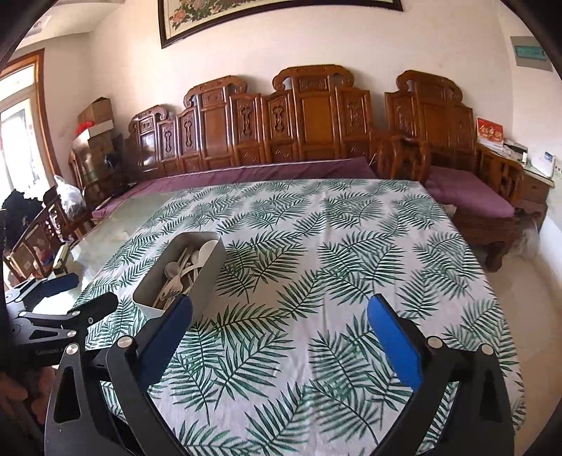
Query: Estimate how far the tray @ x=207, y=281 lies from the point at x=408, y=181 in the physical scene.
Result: My estimate is 72.0 cm.
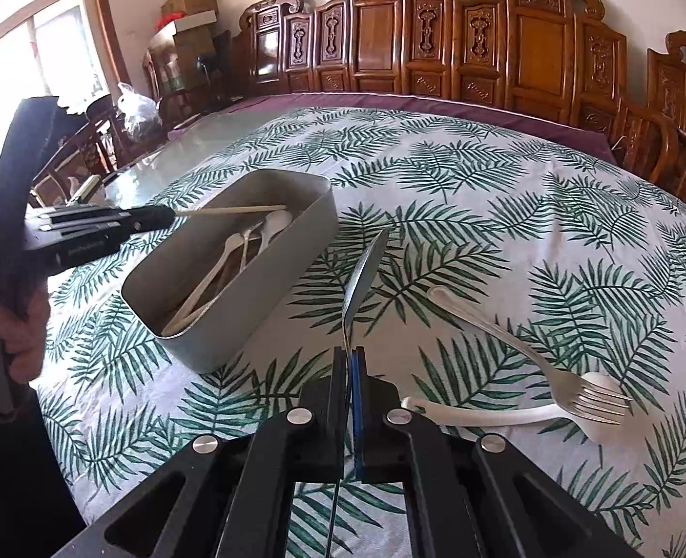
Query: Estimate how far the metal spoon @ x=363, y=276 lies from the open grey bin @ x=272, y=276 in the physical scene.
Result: My estimate is 10.8 cm.
